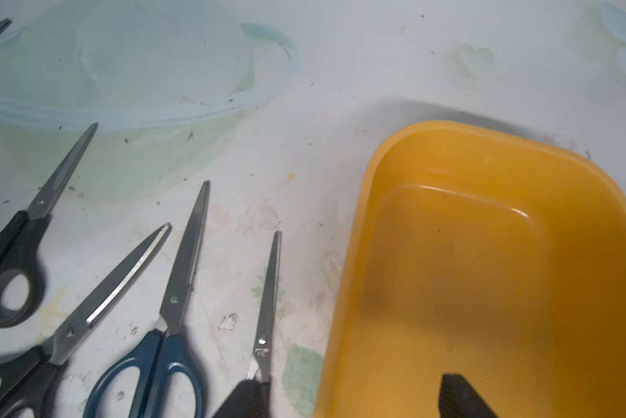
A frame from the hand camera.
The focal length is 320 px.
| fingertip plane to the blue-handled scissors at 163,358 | 3.2 in |
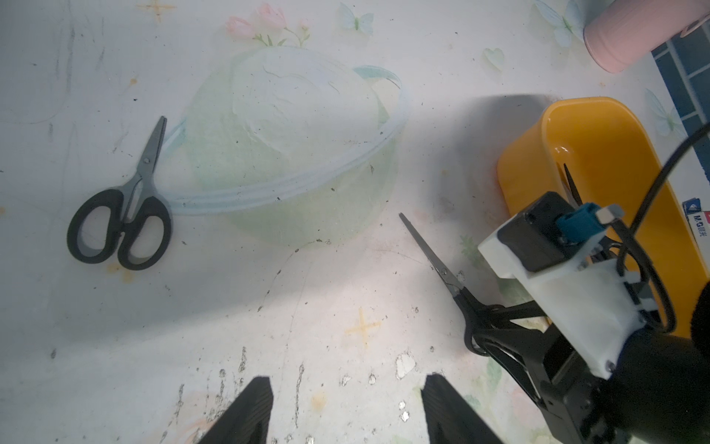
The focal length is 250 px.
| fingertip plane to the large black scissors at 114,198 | 4.4 in |
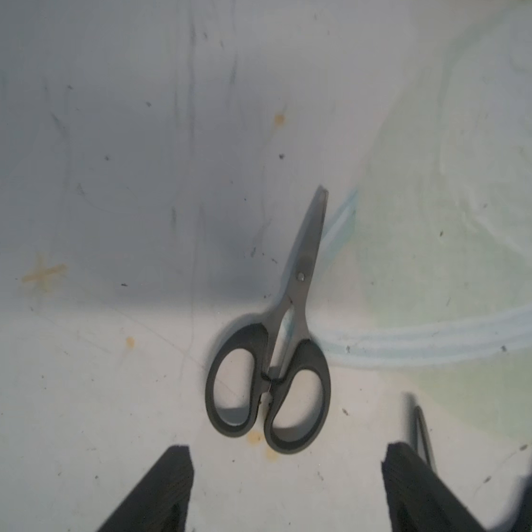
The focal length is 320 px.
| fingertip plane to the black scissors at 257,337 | 2.4 in |
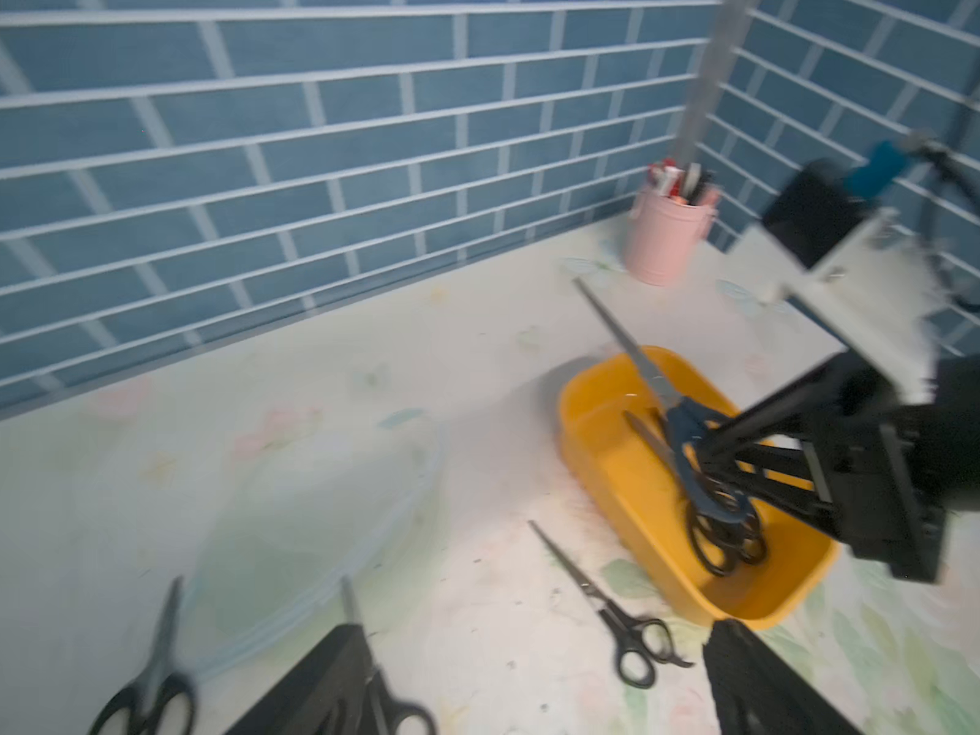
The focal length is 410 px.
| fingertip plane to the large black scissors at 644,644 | 5.8 in |
